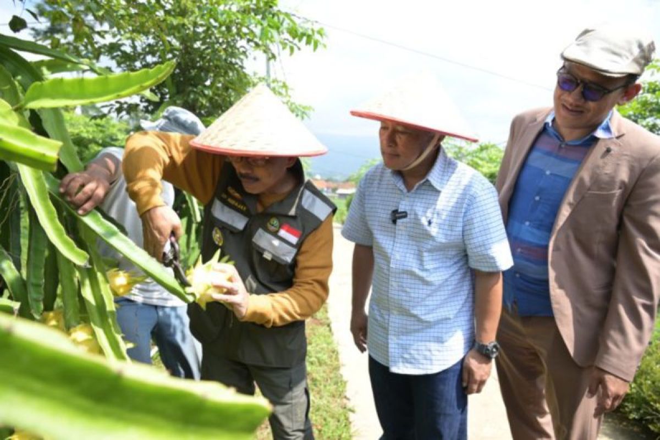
<question>Length of the conical straw hat at (258, 130)? Tell me briefly.</question>
<answer>Maybe 0.38 m.</answer>
<question>Which one is farther, camera-wise: the yellow dragon fruit at (205, 279) or the conical straw hat at (258, 130)? Tell me briefly.</question>
<answer>The conical straw hat, it's more distant.</answer>
<question>Please, the length of the yellow dragon fruit at (205, 279)? Tell me briefly.</question>
<answer>I make the yellow dragon fruit at (205, 279) about 0.14 m.</answer>
<question>Need depth of the beige flat cap from the camera. Tell me briefly.</question>
<answer>About 2.43 m from the camera.</answer>
<question>Quick check: the yellow dragon fruit at (205, 279) wider than 0.2 m?</question>
<answer>No.</answer>
<question>How much is the distance from the beige flat cap at (611, 50) to the conical straw hat at (258, 130)? Tell me briefly.</question>
<answer>My estimate is 1.10 m.</answer>
